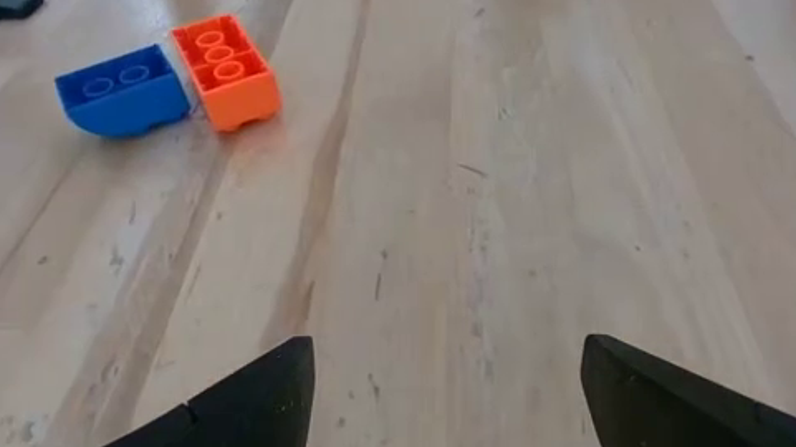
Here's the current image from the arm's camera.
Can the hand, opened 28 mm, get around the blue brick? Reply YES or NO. NO
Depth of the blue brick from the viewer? 226 mm
